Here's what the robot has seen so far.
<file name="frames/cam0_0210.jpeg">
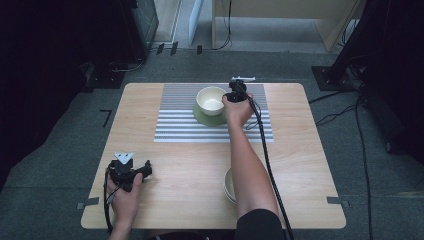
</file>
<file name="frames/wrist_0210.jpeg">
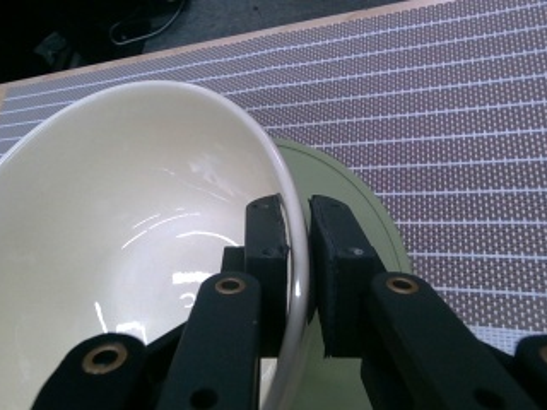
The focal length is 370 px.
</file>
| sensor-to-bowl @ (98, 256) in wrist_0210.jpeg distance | 163 millimetres |
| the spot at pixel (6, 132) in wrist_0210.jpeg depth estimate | 274 millimetres |
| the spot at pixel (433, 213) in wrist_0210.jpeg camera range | 149 millimetres |
